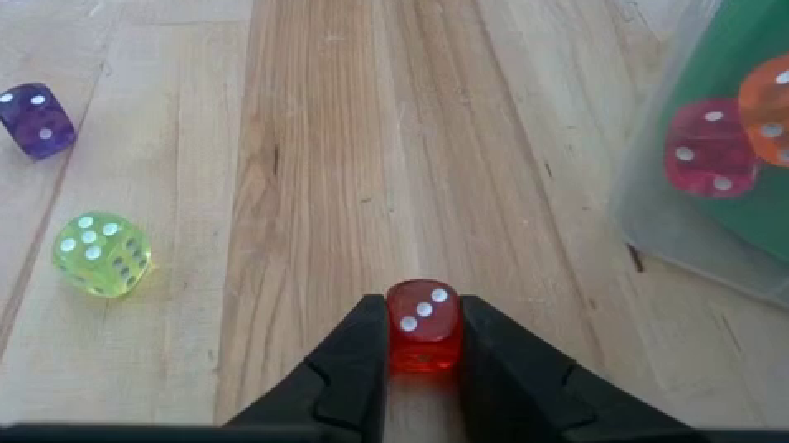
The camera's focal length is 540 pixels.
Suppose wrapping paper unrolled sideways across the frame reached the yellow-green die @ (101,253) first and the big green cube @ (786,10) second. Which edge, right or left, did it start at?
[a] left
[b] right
a
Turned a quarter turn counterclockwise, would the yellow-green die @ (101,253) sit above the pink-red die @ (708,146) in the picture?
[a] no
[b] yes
a
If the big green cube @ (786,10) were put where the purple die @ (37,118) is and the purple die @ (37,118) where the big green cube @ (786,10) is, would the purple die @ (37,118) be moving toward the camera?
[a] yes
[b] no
a
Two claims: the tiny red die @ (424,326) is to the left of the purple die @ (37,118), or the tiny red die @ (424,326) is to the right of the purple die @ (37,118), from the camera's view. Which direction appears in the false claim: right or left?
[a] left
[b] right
a
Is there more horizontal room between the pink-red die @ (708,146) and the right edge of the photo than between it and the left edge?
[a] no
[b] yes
a
